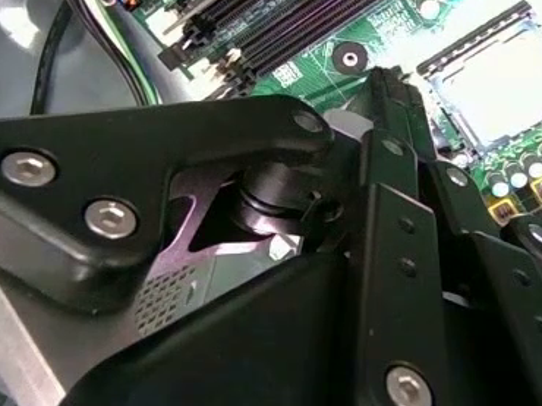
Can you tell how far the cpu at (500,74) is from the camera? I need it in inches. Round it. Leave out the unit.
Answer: 7
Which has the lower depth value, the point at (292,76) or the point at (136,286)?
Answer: point at (136,286)
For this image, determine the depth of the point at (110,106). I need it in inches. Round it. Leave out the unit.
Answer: 9
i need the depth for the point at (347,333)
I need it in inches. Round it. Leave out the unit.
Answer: 3
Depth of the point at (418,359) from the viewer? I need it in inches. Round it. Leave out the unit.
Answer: 3
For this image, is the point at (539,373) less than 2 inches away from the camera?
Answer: No.
